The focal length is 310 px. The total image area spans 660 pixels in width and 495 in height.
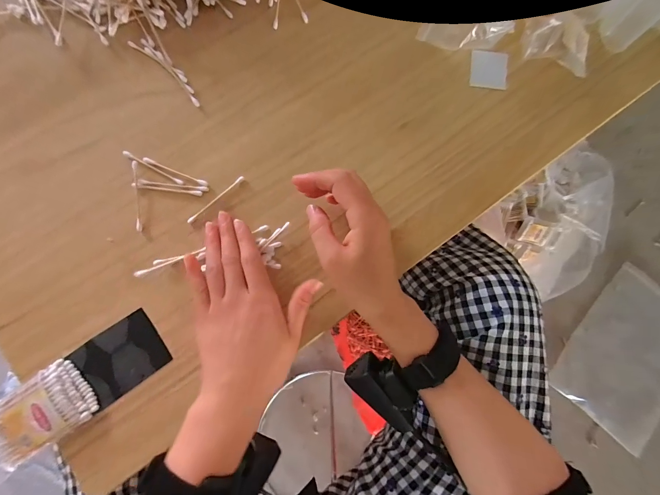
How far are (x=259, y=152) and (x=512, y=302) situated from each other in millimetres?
302

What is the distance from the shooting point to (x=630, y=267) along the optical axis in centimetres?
96.2

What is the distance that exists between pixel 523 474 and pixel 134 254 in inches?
15.64

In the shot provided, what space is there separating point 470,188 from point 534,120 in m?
0.109

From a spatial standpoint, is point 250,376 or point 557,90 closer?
point 250,376

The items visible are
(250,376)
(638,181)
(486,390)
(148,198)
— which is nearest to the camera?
(250,376)

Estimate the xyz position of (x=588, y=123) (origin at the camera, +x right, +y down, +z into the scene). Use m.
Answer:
(0.281, -0.135, 0.335)

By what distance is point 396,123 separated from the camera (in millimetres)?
328

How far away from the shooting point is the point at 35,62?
1.088 feet

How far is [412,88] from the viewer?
0.335 meters

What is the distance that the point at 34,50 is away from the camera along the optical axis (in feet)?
1.090

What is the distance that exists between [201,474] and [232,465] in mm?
22

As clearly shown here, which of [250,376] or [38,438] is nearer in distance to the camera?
[250,376]

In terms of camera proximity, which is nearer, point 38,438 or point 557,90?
point 38,438

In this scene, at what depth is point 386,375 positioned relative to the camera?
26.5 cm

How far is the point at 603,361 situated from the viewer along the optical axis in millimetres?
1042

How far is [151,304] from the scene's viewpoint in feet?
0.989

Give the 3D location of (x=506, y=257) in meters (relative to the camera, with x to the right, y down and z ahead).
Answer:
(0.205, 0.011, 0.357)

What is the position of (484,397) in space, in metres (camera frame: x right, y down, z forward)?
(0.135, 0.131, 0.269)

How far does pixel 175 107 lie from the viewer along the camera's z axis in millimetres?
326

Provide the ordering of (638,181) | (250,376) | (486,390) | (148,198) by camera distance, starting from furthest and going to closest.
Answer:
(638,181) → (148,198) → (486,390) → (250,376)

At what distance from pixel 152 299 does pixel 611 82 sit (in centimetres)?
54.2

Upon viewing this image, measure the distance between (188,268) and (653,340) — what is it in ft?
4.562
